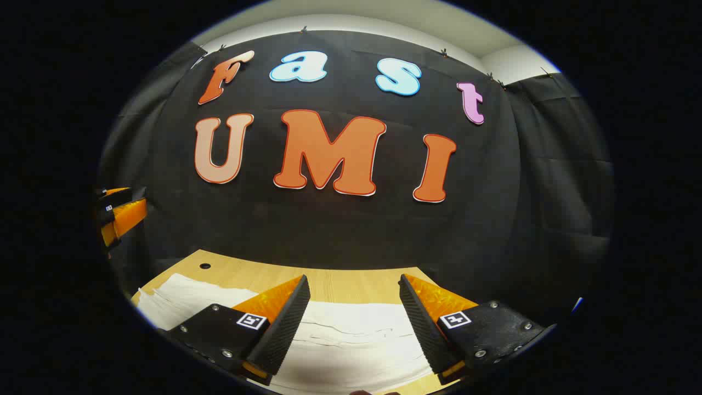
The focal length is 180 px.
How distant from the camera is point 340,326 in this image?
0.343 metres

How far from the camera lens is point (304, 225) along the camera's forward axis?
61.0 cm

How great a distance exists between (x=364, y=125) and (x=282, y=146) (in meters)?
0.293

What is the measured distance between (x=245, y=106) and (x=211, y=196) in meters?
0.410

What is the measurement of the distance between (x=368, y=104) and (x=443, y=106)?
14.23 inches

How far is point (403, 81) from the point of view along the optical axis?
0.539m

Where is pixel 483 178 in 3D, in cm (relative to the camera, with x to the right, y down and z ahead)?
(67.7, -13.9, 71.6)

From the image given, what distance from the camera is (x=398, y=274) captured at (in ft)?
2.263

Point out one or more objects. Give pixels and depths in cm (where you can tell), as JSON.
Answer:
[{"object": "trousers", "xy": [351, 340]}, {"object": "table", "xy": [340, 282], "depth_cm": 58.5}]

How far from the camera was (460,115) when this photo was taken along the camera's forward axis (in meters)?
0.623

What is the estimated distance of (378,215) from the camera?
25.71 inches

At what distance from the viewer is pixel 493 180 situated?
0.691 metres

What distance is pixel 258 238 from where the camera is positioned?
1.933ft

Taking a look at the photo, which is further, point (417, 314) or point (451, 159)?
point (451, 159)

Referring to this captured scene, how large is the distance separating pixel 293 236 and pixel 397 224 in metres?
0.403

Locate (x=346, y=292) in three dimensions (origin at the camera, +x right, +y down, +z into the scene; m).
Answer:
(-0.018, 0.350, 0.529)

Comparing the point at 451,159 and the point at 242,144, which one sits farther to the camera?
the point at 451,159
